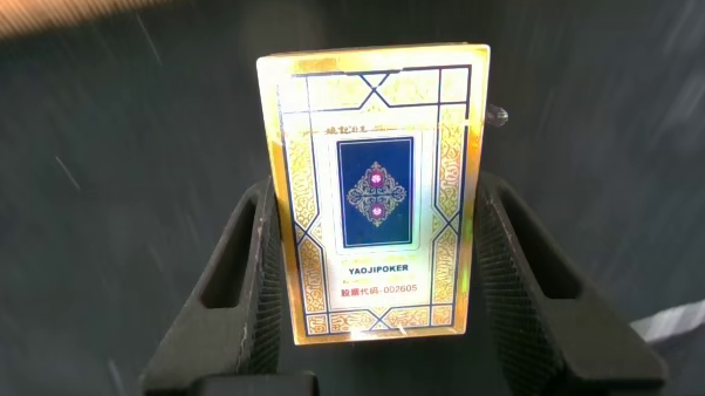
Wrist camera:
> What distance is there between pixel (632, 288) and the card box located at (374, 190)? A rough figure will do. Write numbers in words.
eighteen centimetres
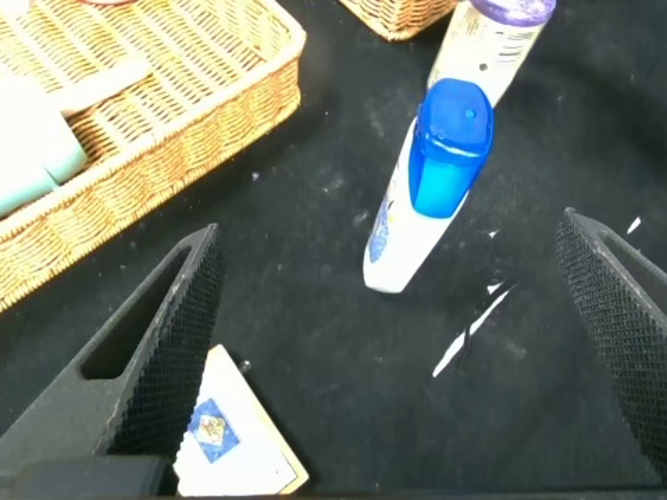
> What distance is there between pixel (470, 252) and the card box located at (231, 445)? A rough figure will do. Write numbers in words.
twenty-two centimetres
